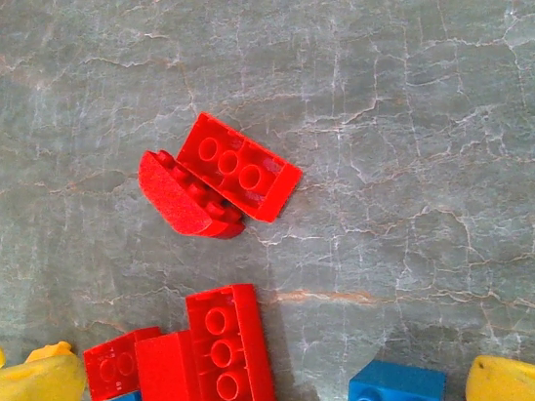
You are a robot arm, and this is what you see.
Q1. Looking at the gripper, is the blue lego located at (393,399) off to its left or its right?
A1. My answer: right.

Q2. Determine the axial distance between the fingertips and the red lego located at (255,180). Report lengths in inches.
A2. Approximately 4.6 inches.

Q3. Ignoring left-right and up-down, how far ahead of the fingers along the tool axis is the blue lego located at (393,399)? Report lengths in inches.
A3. Around 1.0 inches to go.

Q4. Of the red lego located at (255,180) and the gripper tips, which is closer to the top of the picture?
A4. The red lego located at (255,180) is closer to the top edge than the gripper tips.

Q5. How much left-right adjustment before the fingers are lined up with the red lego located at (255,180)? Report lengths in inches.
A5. That's 0.4 inches to the left.

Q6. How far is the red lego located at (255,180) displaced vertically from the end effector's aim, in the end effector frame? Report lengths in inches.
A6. You need 0.4 inches up.

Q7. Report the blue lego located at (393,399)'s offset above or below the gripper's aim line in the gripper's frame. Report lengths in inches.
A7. You'd move 1.6 inches down.

